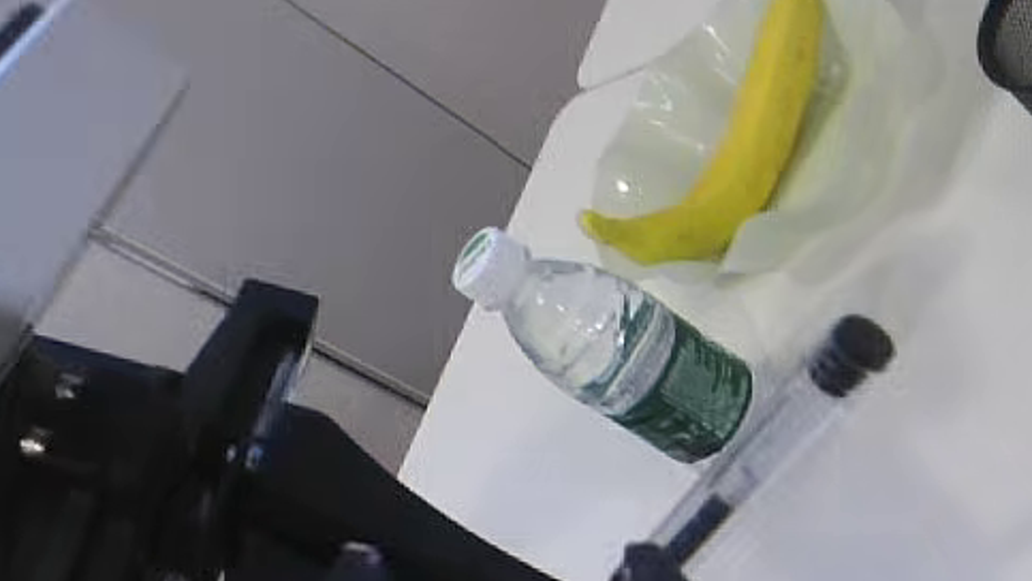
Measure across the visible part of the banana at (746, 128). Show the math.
Real size ≈ 16.8 cm
Opposite edges: (635, 259), (823, 38)
Size in pixels = √((823 - 635)² + (259 - 38)²) = 290 px
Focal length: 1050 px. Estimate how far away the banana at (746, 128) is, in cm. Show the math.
Distance from the camera = focal length · real size / size in pixels = 1050 · 16.8 / 290 = 60.8 cm
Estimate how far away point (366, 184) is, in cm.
137.5
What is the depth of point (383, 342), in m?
1.36
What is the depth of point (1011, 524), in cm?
39.7
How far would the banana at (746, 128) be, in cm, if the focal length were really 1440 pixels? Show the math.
Distance from the camera = focal length · real size / size in pixels = 1440 · 16.8 / 290 = 83.4 cm
